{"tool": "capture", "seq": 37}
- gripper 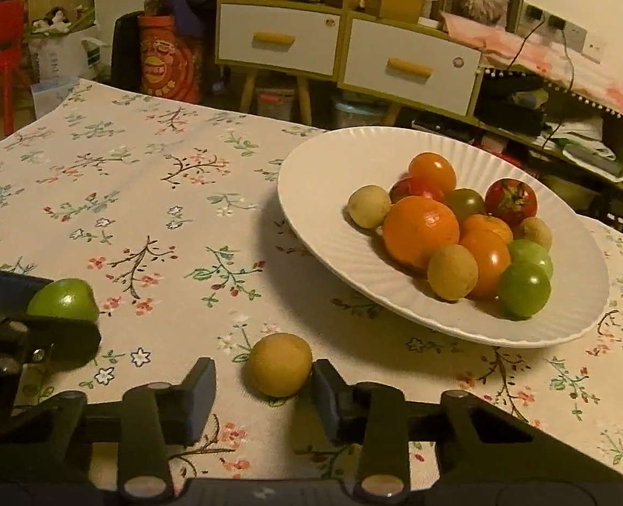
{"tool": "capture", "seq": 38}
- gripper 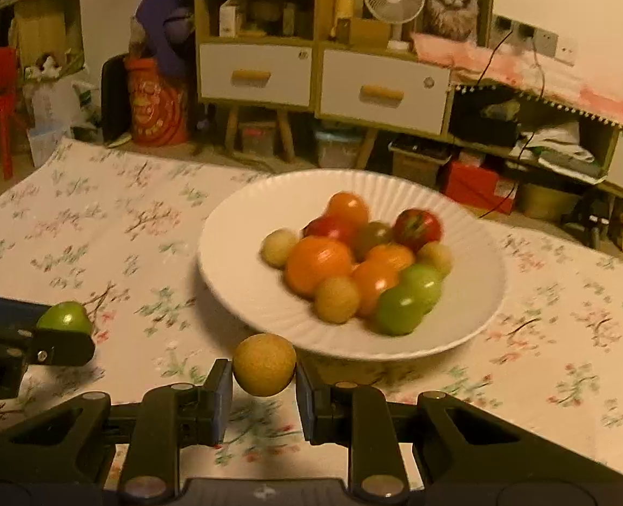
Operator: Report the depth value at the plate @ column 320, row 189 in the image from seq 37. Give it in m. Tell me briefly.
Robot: It's about 0.241 metres away.
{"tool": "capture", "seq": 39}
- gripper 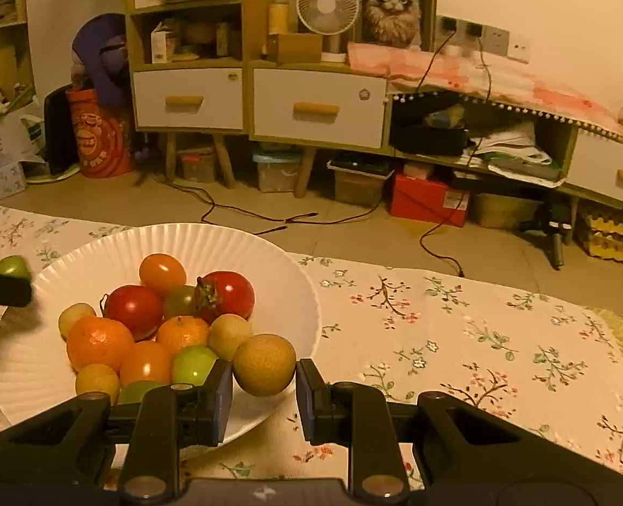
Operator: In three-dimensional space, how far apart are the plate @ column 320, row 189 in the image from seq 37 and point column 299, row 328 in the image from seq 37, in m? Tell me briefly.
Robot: Just about 0.090 metres.
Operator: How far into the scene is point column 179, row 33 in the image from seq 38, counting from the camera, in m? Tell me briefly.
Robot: Roughly 1.153 metres.
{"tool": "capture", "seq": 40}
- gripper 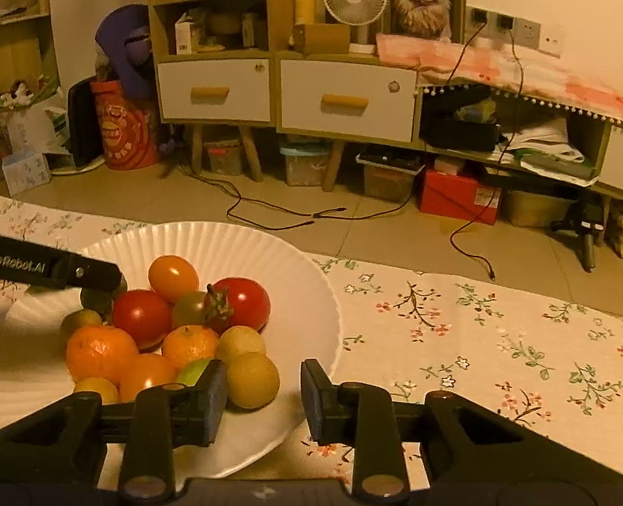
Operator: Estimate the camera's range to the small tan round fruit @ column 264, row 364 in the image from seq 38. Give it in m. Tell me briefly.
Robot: Looks like 0.134 metres.
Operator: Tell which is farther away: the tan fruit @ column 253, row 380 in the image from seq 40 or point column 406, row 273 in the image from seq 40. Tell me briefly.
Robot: Point column 406, row 273 in the image from seq 40, I'd say.
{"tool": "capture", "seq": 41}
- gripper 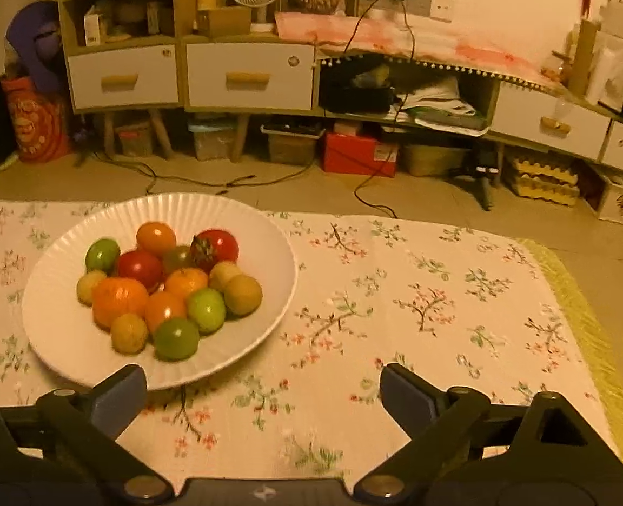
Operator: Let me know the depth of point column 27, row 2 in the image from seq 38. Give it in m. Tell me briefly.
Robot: About 1.158 metres from the camera.
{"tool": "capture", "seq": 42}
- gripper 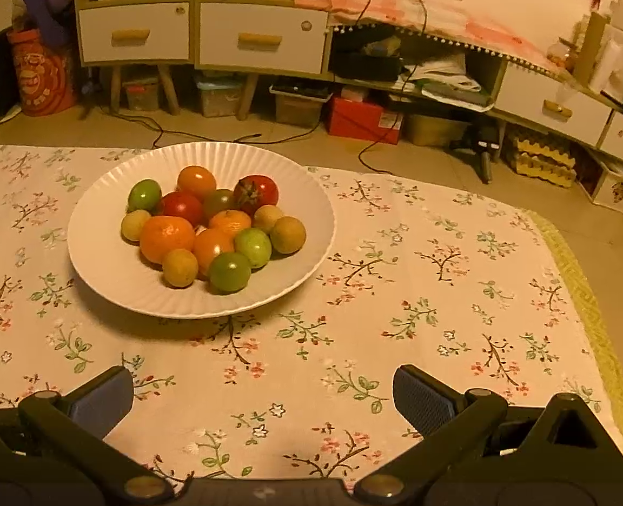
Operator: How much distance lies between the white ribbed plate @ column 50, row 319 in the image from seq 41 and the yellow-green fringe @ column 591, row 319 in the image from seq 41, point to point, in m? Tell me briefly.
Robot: Straight line: 0.498 metres.
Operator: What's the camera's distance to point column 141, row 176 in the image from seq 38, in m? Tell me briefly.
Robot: Depth: 0.416 metres.
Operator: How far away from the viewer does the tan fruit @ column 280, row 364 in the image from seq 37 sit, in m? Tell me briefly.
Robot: It's roughly 0.151 metres from the lens.
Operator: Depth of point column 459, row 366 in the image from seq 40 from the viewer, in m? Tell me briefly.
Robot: 0.236 metres from the camera.
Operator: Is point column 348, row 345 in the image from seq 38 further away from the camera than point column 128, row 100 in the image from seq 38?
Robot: no
